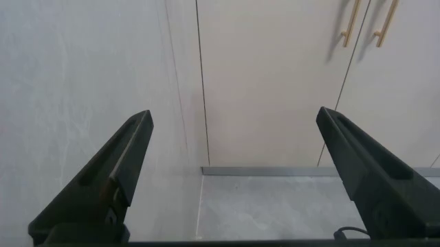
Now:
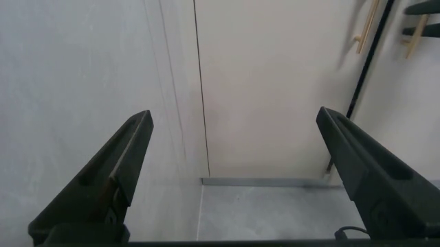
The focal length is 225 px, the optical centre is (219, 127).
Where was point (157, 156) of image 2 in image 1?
[164, 133]
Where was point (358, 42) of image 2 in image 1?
[344, 37]
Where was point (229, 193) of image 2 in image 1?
[229, 182]
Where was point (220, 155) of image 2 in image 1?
[219, 144]
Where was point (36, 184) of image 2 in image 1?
[84, 126]
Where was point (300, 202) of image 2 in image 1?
[295, 190]
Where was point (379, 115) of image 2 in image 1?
[367, 106]
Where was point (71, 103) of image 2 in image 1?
[105, 71]
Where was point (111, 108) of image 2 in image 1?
[130, 82]
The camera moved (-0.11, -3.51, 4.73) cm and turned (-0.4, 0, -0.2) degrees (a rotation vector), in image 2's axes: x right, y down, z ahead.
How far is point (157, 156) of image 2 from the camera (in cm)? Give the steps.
In image 1: (164, 133)
Lens distortion: small
With the camera's turn undone = (164, 133) rotated by (0.4, 0, 0.2) degrees = (164, 131)
Shift in y = 131 - 156 = -25 px
Pixels from centre = 131 - 127 = 4 px
Depth = (focal length * move down - pixels from centre * move ahead) / shift = (225 * (-3.51) - 4 * 4.73) / (-25) = (-789.75 - 18.92) / (-25) = -808.67 / (-25) = 32.3 cm
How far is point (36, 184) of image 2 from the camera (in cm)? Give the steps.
In image 1: (84, 126)
Lens distortion: small
With the camera's turn undone = (84, 126) rotated by (0.4, 0, 0.2) degrees = (84, 124)
Shift in y = 124 - 184 = -60 px
Pixels from centre = 124 - 127 = -3 px
Depth = (focal length * move down - pixels from centre * move ahead) / shift = (225 * (-3.51) - (-3) * 4.73) / (-60) = (-789.75 - (-14.19)) / (-60) = -775.56 / (-60) = 12.9 cm
